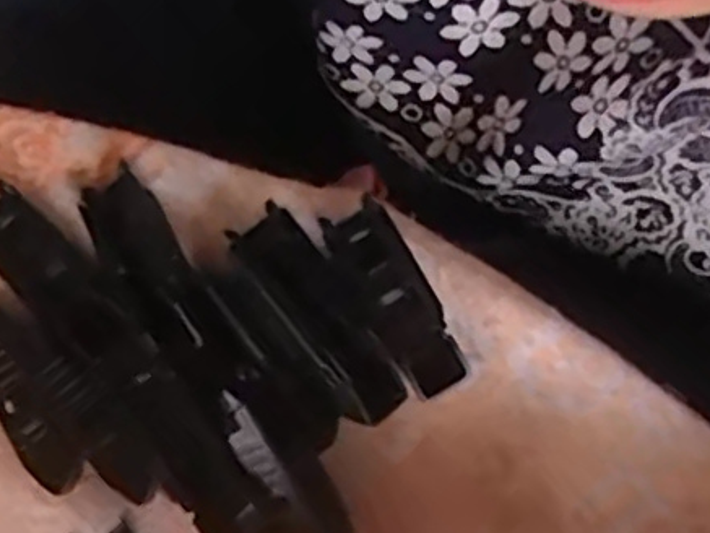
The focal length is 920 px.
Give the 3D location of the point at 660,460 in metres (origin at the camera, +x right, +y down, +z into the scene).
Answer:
(0.099, 0.063, 0.299)

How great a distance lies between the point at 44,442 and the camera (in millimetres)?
282

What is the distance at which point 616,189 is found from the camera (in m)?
0.346

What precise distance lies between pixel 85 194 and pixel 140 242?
3.0cm

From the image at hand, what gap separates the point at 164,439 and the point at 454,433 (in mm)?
92

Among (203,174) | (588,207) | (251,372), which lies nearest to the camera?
(251,372)

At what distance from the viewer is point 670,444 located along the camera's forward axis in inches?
11.79

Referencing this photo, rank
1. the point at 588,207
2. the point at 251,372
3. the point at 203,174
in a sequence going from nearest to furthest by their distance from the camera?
the point at 251,372 < the point at 203,174 < the point at 588,207

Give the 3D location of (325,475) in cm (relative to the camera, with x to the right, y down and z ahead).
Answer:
(-0.9, 6.6, 29.2)

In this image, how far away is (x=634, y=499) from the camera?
0.297 metres

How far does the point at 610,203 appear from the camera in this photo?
0.352m

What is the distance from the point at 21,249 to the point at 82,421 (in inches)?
2.49

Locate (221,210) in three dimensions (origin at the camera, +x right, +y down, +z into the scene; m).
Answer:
(-0.046, -0.019, 0.316)

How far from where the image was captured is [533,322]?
0.306m

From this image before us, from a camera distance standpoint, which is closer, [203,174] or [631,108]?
[631,108]

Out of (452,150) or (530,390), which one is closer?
(530,390)

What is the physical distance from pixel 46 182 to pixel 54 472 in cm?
9.7

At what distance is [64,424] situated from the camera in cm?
28.2

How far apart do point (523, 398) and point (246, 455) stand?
0.094 m

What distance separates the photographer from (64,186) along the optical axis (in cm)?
31.4

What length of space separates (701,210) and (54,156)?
228 mm

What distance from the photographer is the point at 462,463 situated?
30.1cm

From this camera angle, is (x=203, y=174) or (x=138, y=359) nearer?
(x=138, y=359)
